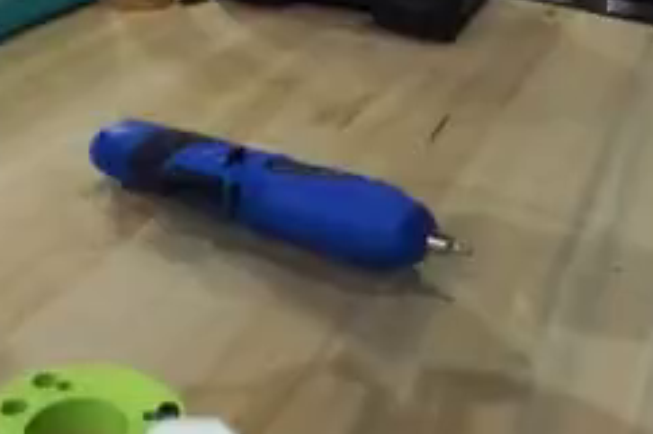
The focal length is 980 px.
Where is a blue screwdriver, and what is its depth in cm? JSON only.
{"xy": [333, 211], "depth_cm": 51.0}
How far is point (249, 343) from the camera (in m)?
0.465
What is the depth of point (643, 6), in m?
1.904
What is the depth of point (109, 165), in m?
0.558
